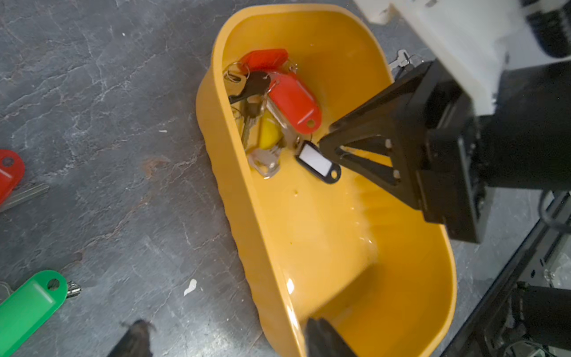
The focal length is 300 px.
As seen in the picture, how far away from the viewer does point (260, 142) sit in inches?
9.61

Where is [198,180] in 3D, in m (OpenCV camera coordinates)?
(-0.066, 0.001, 0.215)

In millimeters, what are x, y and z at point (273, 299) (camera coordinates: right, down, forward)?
(-9, 67, 183)

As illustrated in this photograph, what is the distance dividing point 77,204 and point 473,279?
0.441 m

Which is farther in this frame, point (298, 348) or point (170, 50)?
point (170, 50)

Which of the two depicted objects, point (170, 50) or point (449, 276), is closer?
point (170, 50)

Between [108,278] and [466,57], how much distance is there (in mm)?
220

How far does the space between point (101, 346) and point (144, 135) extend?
0.413 ft

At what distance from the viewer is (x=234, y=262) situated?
22.4 centimetres

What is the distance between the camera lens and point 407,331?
0.827 ft

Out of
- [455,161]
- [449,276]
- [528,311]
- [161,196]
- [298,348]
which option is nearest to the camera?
[455,161]

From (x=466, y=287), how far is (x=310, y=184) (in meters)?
0.255

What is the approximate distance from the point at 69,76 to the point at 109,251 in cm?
11.0

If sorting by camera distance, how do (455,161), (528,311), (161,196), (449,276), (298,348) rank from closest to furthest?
(455,161), (298,348), (161,196), (449,276), (528,311)

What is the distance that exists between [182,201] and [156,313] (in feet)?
0.230

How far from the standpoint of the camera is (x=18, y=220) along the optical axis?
0.145 m

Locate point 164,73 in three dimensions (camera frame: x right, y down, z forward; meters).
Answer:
(-0.092, -0.075, 0.210)

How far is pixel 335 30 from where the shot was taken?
0.817 feet

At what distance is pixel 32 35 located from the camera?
15.9 centimetres

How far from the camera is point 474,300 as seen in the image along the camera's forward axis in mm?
413

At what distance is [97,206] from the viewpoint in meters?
0.171

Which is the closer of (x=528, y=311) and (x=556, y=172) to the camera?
(x=556, y=172)

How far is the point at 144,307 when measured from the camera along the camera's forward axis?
0.181 meters
